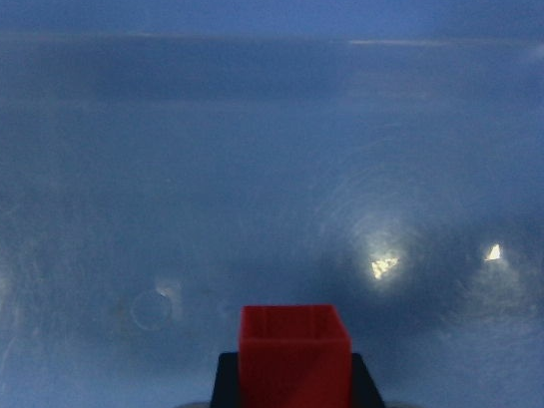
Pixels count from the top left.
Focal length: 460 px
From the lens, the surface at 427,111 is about 19.1 cm away.
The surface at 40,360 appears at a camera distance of 18.2 cm.
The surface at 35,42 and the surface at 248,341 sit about 14.0 cm from each other.
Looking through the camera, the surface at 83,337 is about 18.3 cm away.
